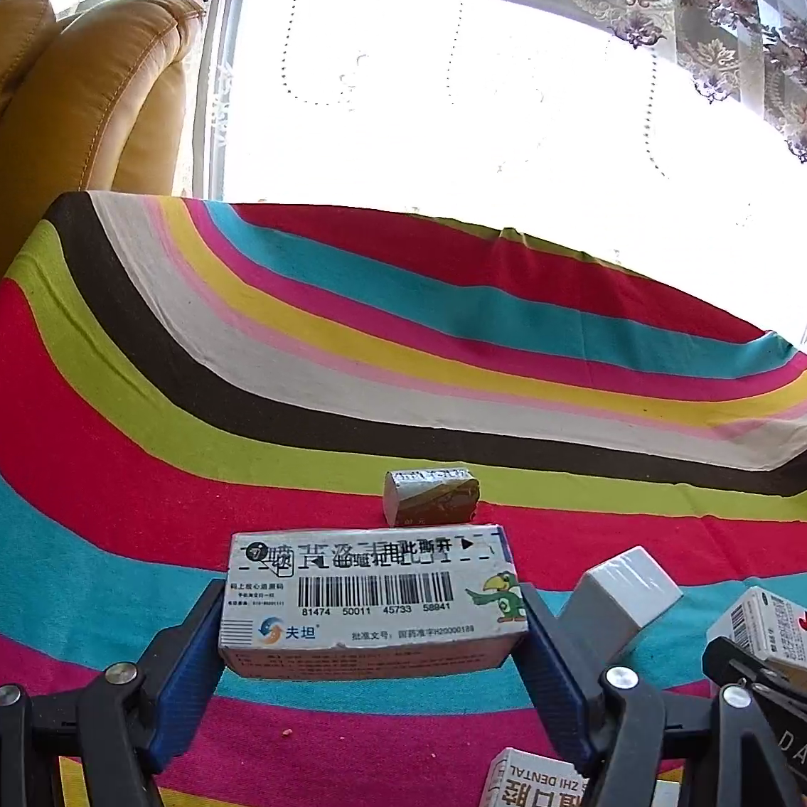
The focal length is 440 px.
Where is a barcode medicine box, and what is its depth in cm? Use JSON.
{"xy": [371, 604], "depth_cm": 9.9}
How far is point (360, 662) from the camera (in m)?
0.096
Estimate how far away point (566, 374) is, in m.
0.447
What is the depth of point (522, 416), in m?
0.364
